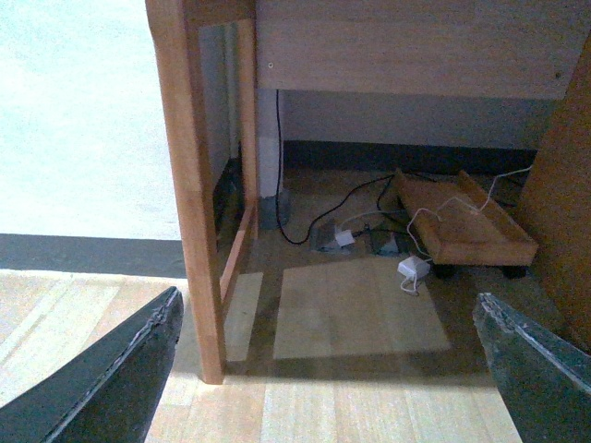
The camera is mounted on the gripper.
**Question:** Say whether the arm needs to shift left or right to align with the desk leg at (189, 185).
**Answer:** Left

**Question:** I need the approach-axis distance from the fingertips to the desk leg at (189, 185).
**Answer:** 13.0 inches

